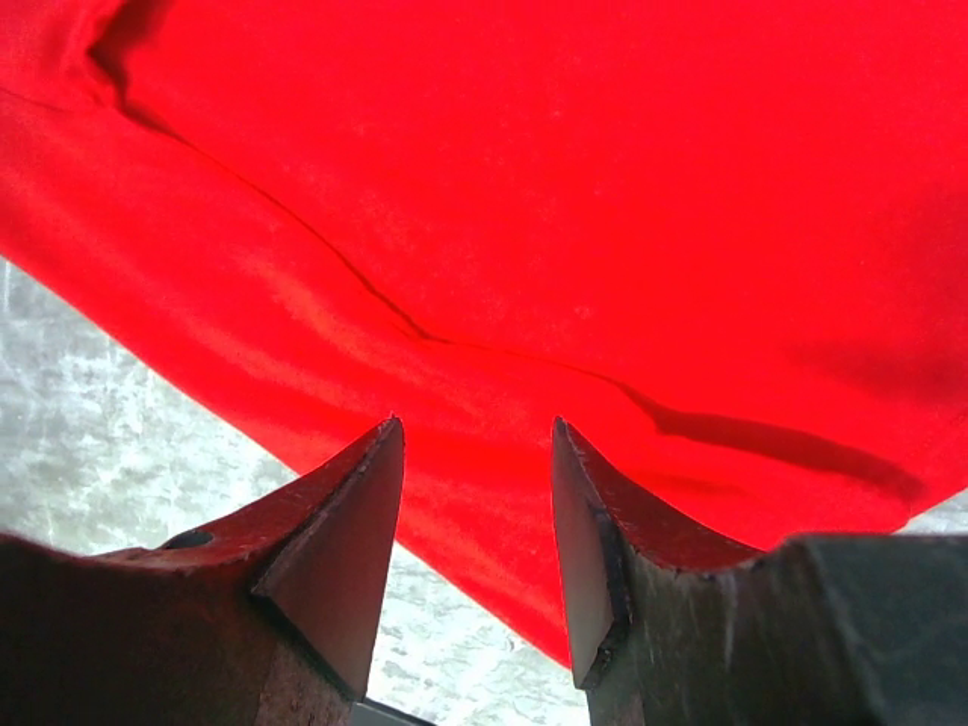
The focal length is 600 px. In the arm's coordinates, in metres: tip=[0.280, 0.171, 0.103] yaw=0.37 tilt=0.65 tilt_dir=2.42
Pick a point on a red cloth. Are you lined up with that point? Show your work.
Red cloth: pixel (670, 226)
Going straight down, the gripper lands at: (562, 339)
Offset right in the picture ≈ 0.037 m
Offset up in the picture ≈ 0.043 m
Picture right, in the arm's axes = (cos(yaw), sin(yaw)) = (cos(0.37), sin(0.37)) = (0.932, 0.362)
Picture up, in the arm's axes = (-sin(yaw), cos(yaw)) = (-0.362, 0.932)
Move = offset right × picture right + offset up × picture up = 0.037 × (0.932, 0.362) + 0.043 × (-0.362, 0.932) = (0.019, 0.053) m
Target = tip + move = (0.280, 0.171) + (0.019, 0.053) = (0.299, 0.224) m
Distance to move = √(0.019² + 0.053²) = 0.056 m
Lined up (within 0.02 m)? 0.056 ≥ 0.02, so no
